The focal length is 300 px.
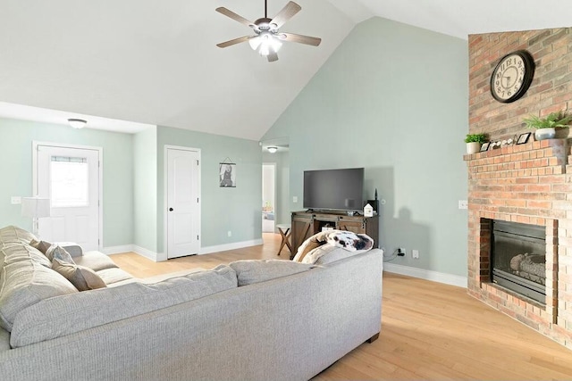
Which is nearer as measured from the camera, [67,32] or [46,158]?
[67,32]

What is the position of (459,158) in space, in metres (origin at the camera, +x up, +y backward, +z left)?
(0.42, -3.97, -2.27)

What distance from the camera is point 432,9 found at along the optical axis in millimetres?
3203

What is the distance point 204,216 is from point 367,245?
4.20 meters

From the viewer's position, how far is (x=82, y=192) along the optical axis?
5.61 meters

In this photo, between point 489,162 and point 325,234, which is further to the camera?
point 489,162

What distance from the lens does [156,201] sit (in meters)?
5.40

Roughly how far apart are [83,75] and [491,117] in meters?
5.02

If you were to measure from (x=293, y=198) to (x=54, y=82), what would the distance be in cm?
411

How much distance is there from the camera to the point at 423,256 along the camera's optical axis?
4.34 m

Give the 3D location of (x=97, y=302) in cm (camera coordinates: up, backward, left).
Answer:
(-45, -123, 76)

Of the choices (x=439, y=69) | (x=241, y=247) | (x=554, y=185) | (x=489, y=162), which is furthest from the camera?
(x=241, y=247)

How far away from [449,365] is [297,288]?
4.58 ft

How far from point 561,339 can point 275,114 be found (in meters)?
5.34

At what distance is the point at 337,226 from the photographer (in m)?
4.81

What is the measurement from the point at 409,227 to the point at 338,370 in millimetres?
2826

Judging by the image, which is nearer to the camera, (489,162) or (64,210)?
(489,162)

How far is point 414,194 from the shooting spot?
14.5 feet

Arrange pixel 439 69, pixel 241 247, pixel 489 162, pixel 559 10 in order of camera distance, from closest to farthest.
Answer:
pixel 559 10
pixel 489 162
pixel 439 69
pixel 241 247

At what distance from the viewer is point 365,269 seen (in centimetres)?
238

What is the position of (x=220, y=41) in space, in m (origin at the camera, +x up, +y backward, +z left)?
(2.12, -4.32, 0.93)

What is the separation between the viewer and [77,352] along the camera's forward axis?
108cm

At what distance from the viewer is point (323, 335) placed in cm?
200
